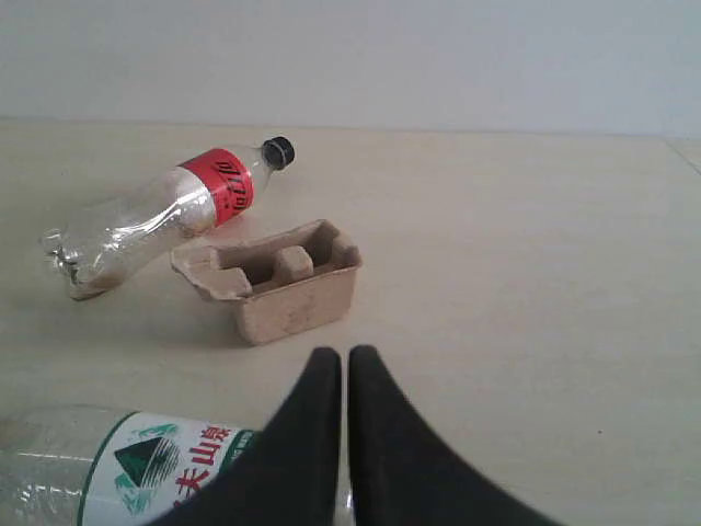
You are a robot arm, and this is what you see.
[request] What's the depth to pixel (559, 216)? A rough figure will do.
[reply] 20 inches
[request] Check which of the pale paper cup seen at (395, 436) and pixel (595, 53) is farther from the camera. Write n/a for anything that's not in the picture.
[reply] n/a
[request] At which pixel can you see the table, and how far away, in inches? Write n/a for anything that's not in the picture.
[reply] (526, 263), 18 inches
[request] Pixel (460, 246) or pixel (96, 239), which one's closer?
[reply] Pixel (96, 239)
